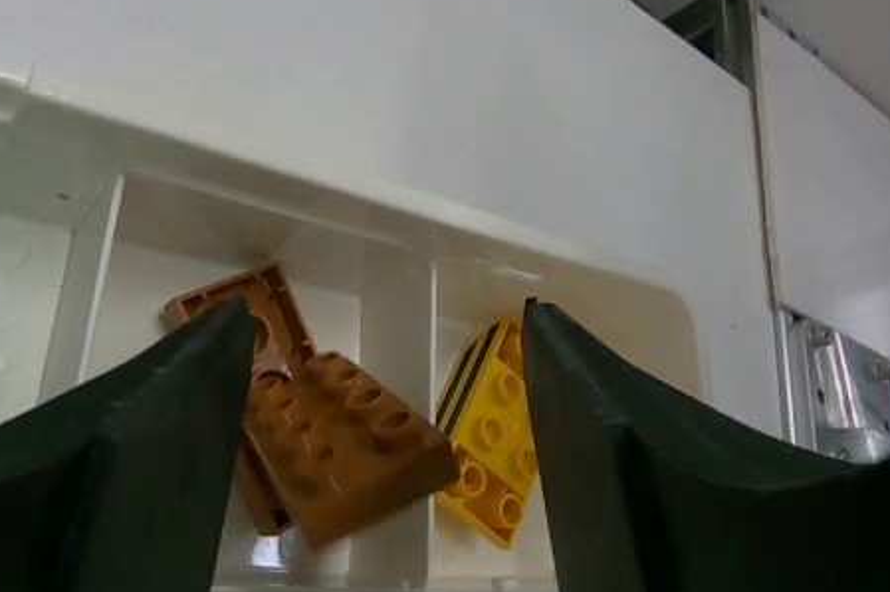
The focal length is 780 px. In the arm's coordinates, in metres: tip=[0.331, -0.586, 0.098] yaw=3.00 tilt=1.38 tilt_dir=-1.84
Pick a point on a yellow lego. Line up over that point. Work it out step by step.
Yellow lego: pixel (484, 420)
Where the gripper would land: (269, 385)
Error right in the image ≈ 0.067 m
Error up in the image ≈ -0.001 m
Image right, in the arm's axes = (cos(yaw), sin(yaw)) = (cos(3.00), sin(3.00)) = (-0.990, 0.141)
Image up, in the arm's axes = (-sin(yaw), cos(yaw)) = (-0.141, -0.990)
Move = error right × image right + error up × image up = 0.067 × (-0.990, 0.141) + (-0.001) × (-0.141, -0.990) = (-0.066, 0.010) m
Target = tip + move = (0.331, -0.586) + (-0.066, 0.010) = (0.265, -0.576) m
Length of the move = √((-0.066)² + 0.010²) = 0.067 m
Lined up before moving (within 0.02 m)? 0.067 ≥ 0.02, so no
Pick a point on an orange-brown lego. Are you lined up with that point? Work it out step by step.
Orange-brown lego: pixel (347, 458)
Where the gripper would land: (269, 385)
Error right in the image ≈ 0.008 m
Error up in the image ≈ -0.021 m
Image right, in the arm's axes = (cos(yaw), sin(yaw)) = (cos(3.00), sin(3.00)) = (-0.990, 0.141)
Image up, in the arm's axes = (-sin(yaw), cos(yaw)) = (-0.141, -0.990)
Move = error right × image right + error up × image up = 0.008 × (-0.990, 0.141) + (-0.021) × (-0.141, -0.990) = (-0.005, 0.022) m
Target = tip + move = (0.331, -0.586) + (-0.005, 0.022) = (0.326, -0.564) m
Length of the move = √((-0.005)² + 0.022²) = 0.023 m
Lined up (within 0.02 m)? 0.023 ≥ 0.02, so no
